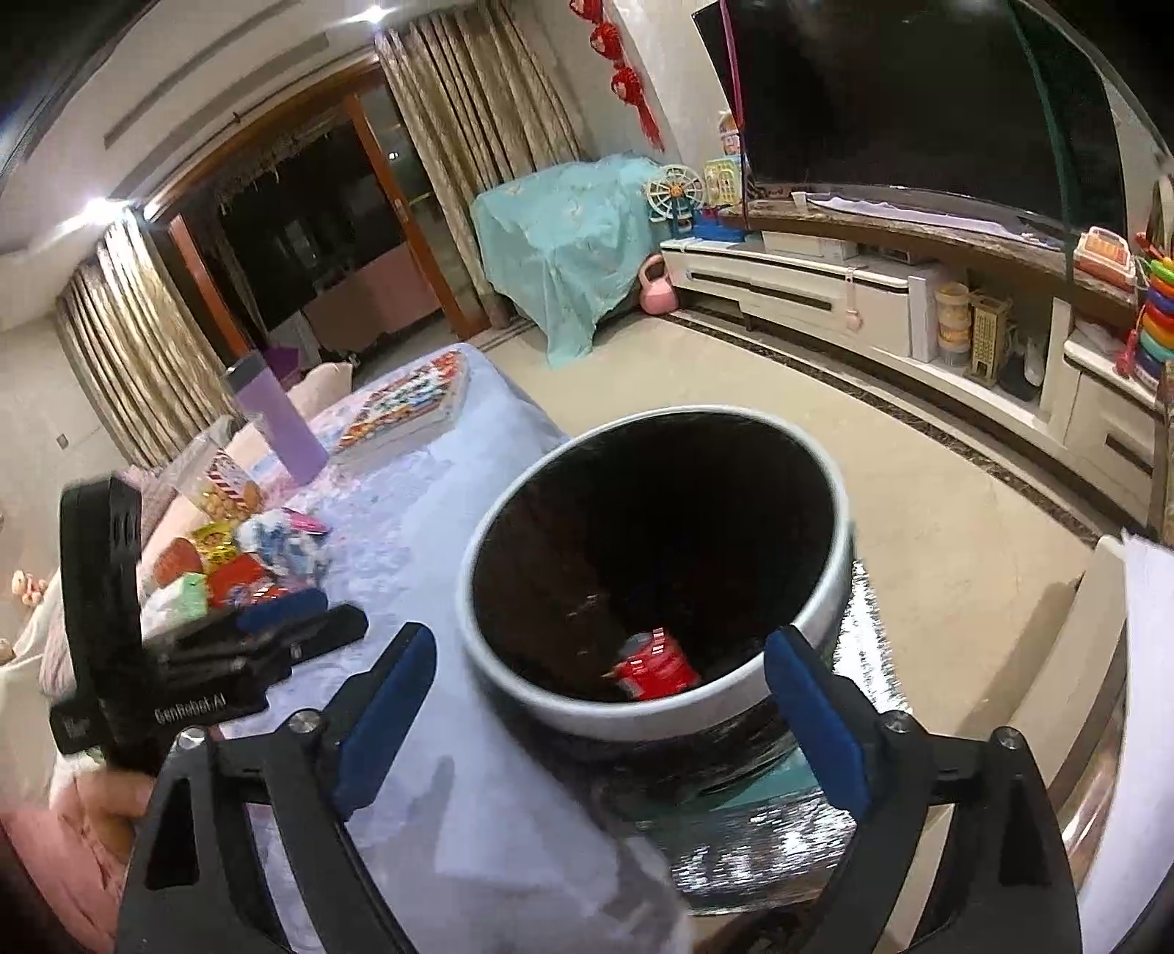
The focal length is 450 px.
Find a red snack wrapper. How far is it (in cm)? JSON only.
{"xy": [652, 664], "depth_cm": 29.6}
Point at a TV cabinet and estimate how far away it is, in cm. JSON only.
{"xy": [843, 287], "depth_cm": 93.9}
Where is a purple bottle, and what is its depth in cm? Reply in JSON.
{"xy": [282, 418], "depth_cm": 47.7}
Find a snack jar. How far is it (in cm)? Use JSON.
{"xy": [219, 478], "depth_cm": 47.3}
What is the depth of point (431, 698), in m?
0.21
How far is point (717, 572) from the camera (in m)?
0.32
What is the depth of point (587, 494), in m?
0.31
